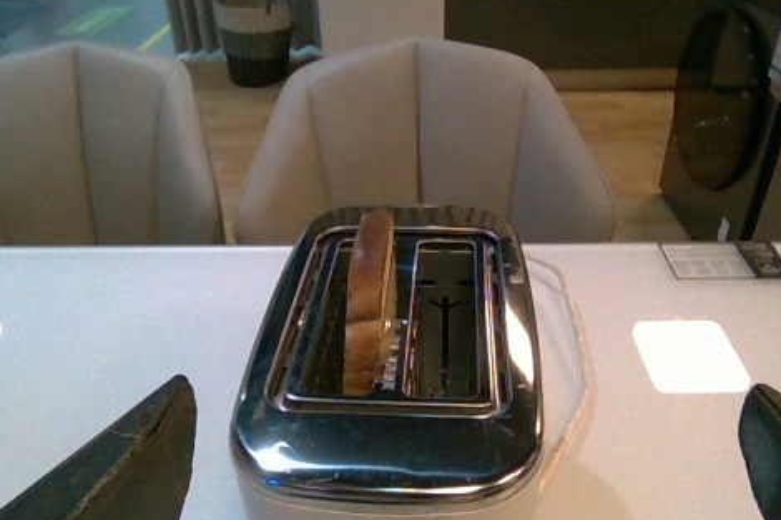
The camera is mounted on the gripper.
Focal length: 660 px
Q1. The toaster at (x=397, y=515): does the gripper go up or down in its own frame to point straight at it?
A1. Shift down.

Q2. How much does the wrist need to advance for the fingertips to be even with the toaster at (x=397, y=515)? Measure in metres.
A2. The toaster at (x=397, y=515) is 0.113 metres ahead.

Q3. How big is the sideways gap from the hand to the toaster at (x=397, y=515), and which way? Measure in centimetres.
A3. 1.5 centimetres to the left, approximately.

